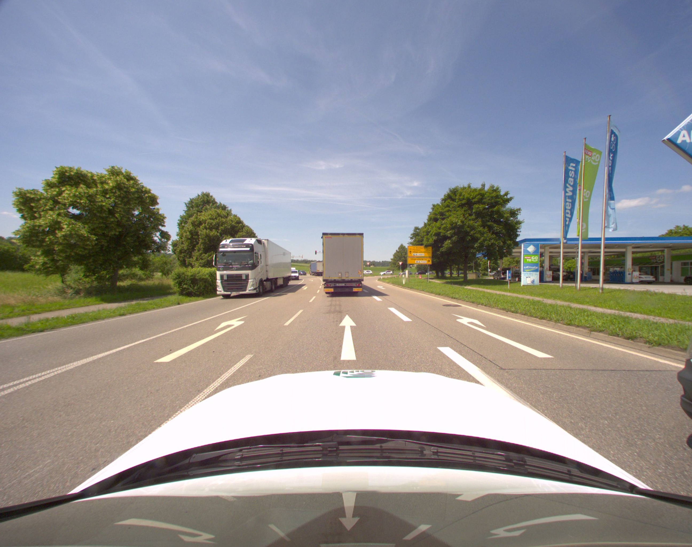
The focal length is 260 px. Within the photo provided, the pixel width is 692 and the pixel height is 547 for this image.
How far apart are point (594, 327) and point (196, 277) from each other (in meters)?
19.1

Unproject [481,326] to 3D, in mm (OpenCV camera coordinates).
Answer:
(3617, 1488, 7168)

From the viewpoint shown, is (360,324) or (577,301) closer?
(360,324)

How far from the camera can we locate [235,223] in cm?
3463

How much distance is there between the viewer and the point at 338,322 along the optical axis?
7.95 meters

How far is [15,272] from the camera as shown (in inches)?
1203

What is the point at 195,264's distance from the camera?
31648mm

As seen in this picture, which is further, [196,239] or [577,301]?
[196,239]

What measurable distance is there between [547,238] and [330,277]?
29506 mm

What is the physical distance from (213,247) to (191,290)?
23.0 meters

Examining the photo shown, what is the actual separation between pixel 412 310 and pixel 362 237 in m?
6.60

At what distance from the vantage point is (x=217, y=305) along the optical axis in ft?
42.8

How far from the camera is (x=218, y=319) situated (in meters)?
8.63

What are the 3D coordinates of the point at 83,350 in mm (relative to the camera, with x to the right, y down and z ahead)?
(-5559, 1610, 5381)

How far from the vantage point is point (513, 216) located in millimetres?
27030

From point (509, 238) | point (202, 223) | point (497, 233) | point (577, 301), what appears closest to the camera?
point (577, 301)

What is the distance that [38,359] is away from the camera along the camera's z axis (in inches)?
191

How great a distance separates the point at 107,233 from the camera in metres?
16.1

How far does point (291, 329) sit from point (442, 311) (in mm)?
6030

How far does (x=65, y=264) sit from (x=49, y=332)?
13.0 metres

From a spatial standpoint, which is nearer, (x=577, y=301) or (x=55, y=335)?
(x=55, y=335)

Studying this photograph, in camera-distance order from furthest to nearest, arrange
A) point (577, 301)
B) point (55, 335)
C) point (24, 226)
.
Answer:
point (24, 226) > point (577, 301) > point (55, 335)

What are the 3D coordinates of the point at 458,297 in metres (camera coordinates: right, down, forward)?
(5.42, 1.27, 13.08)
